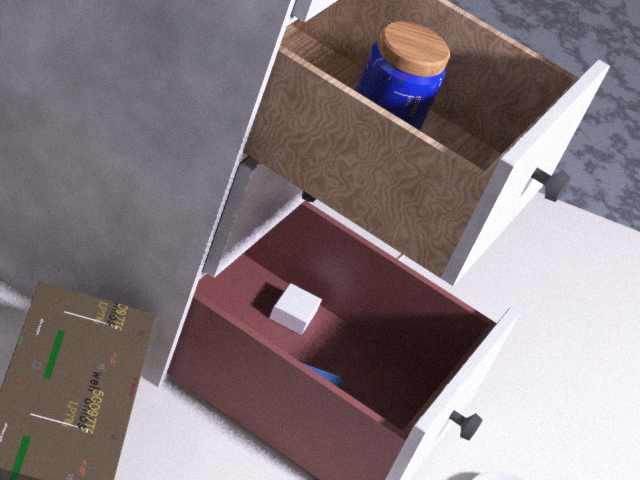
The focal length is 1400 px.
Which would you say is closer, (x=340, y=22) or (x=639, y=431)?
(x=340, y=22)

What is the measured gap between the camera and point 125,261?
1.288 meters

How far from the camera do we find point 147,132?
120.0 centimetres

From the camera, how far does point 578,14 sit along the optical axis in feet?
13.657

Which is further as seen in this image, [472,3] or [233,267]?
[472,3]

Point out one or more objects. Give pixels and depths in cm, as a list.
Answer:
- jar (405,71): 115.5 cm

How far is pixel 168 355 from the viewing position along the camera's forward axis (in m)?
1.317

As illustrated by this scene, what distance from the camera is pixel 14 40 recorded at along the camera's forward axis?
1.230m

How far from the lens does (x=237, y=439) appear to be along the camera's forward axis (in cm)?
132.8

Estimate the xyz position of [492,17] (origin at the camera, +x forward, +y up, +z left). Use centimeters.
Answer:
(399.1, 63.3, -49.1)

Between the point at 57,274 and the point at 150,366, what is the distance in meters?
0.126

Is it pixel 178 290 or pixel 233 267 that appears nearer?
pixel 178 290

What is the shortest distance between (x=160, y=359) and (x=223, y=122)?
0.281 meters

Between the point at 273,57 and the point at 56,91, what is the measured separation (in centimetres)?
23.5

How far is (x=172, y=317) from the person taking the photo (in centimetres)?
129.1

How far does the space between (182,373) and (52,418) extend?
19.6 centimetres

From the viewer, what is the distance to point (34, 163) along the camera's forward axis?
128.9 centimetres

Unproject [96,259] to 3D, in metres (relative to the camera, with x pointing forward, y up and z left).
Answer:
(1.306, -0.018, 0.208)
